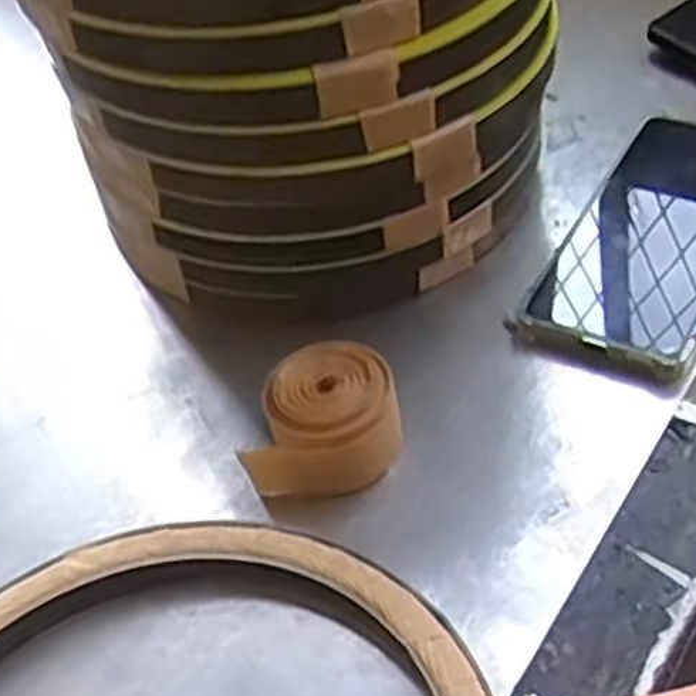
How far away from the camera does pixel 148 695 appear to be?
335 millimetres

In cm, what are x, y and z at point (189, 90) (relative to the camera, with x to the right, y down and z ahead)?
(-5.9, -9.7, 39.1)

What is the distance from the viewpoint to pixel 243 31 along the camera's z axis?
37.0 cm

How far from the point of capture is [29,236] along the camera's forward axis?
0.538 m

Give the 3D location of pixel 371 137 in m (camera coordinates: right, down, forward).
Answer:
(0.010, -0.081, 0.390)

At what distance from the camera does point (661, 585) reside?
1.110ft

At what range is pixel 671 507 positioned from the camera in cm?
36.0

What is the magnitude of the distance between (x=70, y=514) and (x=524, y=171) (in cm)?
25.9

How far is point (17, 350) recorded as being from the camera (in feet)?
1.571

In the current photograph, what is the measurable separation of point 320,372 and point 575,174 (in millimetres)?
206

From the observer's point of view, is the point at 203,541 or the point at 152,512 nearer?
the point at 203,541

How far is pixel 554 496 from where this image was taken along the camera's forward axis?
0.371m

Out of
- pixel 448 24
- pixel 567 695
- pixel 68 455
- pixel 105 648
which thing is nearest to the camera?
pixel 567 695

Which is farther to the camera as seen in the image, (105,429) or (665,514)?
(105,429)

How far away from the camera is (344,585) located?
1.114 feet

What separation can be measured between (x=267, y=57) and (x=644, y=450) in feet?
0.682

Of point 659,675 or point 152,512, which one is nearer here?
point 659,675

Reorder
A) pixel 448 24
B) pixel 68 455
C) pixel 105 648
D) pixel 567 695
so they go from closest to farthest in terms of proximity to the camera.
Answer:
pixel 567 695 → pixel 105 648 → pixel 448 24 → pixel 68 455

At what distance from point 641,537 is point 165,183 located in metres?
0.245

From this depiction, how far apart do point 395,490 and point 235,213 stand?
142mm

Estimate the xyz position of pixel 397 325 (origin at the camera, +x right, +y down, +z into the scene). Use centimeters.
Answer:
(2.3, -1.0, 45.6)

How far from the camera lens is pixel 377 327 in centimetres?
45.7

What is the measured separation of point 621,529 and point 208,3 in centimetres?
24.3
